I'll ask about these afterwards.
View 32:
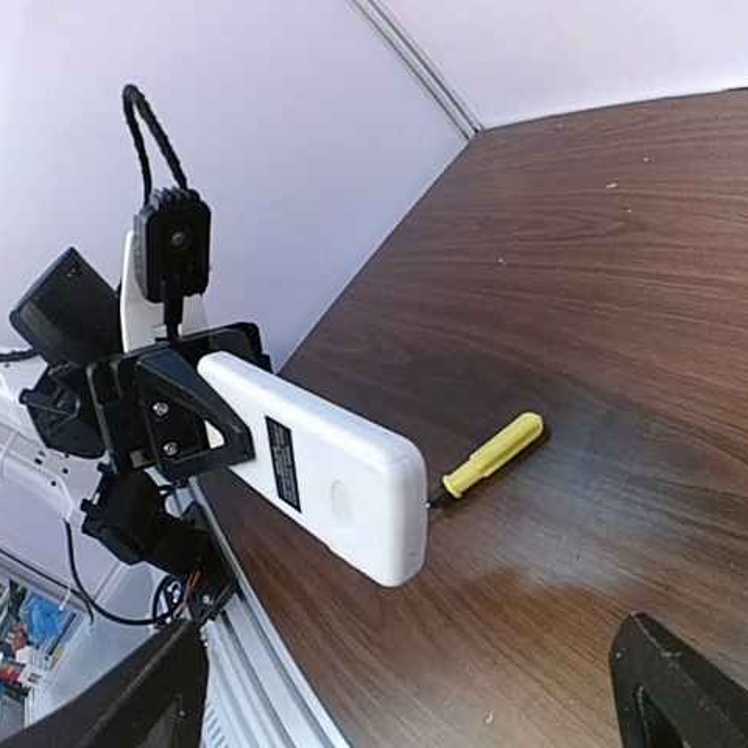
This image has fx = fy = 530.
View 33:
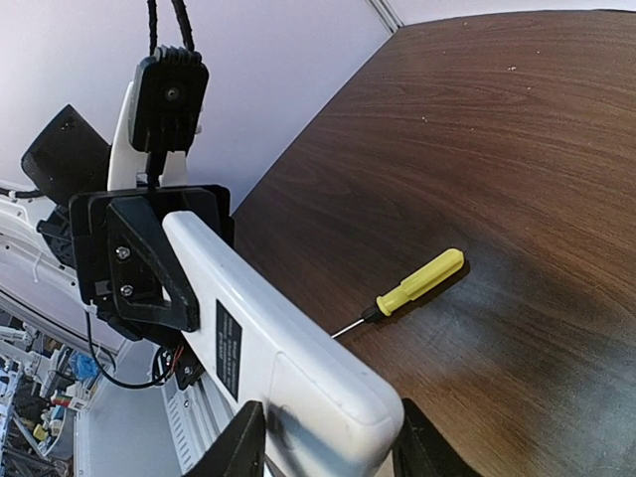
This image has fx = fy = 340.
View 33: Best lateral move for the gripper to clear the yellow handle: left.
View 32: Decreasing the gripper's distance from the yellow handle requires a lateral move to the right.
